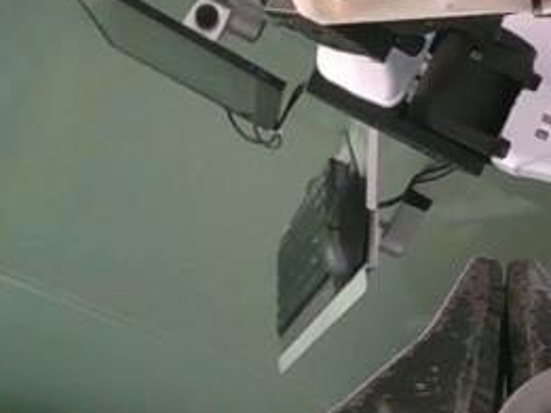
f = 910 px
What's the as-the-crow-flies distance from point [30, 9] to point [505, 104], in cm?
~92.5 cm
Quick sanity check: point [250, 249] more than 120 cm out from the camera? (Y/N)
Y
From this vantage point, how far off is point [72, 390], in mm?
~1966 mm
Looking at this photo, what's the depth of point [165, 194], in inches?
~59.8 in
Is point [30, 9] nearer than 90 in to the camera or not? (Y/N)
Y
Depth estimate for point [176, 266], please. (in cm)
~163.1 cm
